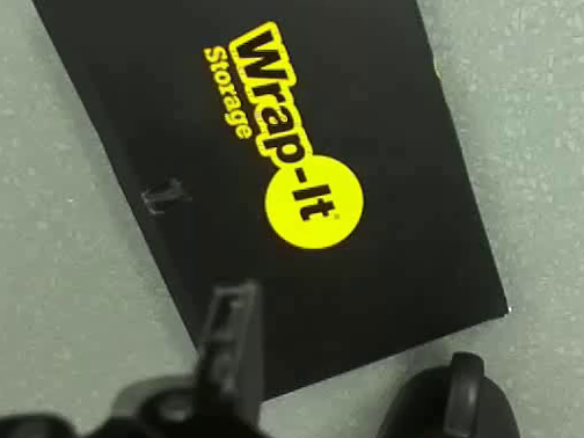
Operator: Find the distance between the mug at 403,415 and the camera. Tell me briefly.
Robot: Approximately 46.8 cm.
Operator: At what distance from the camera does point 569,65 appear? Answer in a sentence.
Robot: It's about 41.9 cm away.
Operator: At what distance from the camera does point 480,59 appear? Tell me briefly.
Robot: Approximately 42.8 cm.
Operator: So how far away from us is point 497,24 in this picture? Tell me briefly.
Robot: Roughly 41.9 cm.
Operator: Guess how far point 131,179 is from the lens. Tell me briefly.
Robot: Depth: 43.6 cm.
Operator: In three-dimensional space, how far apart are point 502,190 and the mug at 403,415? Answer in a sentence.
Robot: It's about 13.5 cm.
